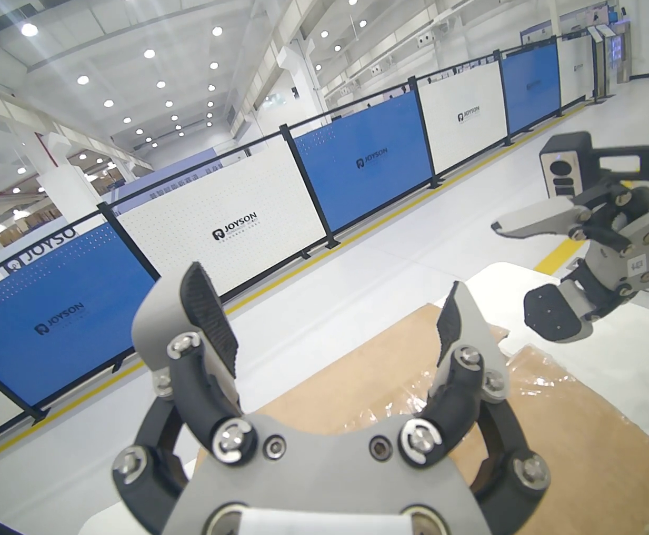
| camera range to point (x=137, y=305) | 2.03 m |
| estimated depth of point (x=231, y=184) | 2.11 m |
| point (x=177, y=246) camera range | 2.05 m |
